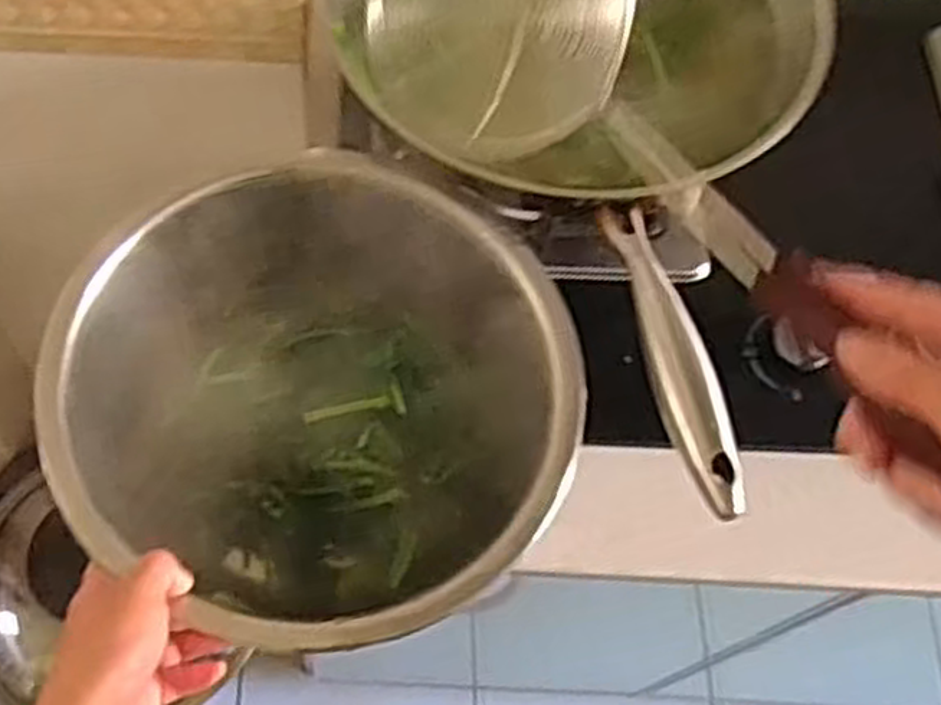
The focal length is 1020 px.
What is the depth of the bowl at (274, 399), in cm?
62.2
